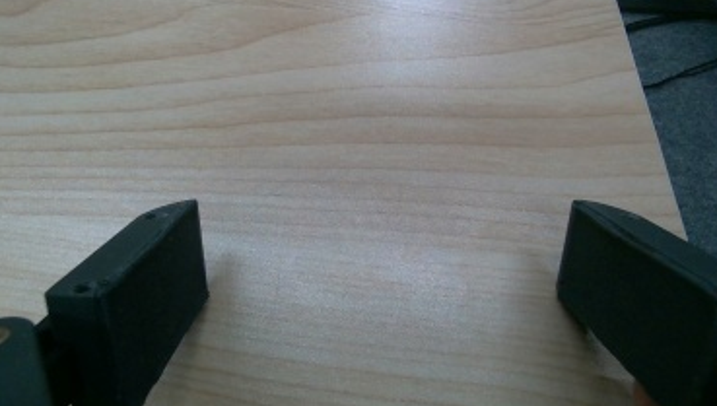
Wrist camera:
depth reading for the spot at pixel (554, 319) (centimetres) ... 10.0
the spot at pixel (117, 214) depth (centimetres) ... 10.9
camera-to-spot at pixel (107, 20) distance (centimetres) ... 14.1
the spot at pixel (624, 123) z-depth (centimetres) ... 12.7
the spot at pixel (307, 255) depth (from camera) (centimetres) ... 10.5
